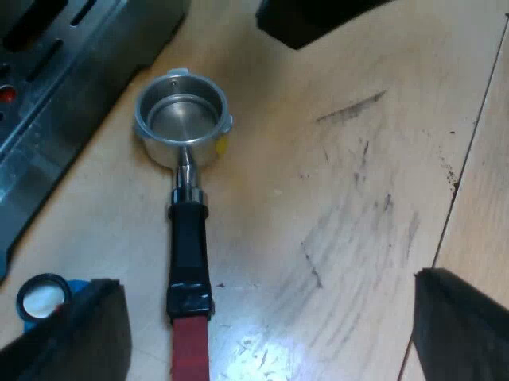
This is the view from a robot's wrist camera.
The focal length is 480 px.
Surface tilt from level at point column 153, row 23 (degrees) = 78 deg
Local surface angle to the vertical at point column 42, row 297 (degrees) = 88 deg
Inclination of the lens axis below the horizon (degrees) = 63 deg
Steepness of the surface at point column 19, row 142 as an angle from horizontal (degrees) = 17 deg
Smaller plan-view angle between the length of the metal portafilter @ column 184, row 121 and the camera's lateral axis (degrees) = 88 deg
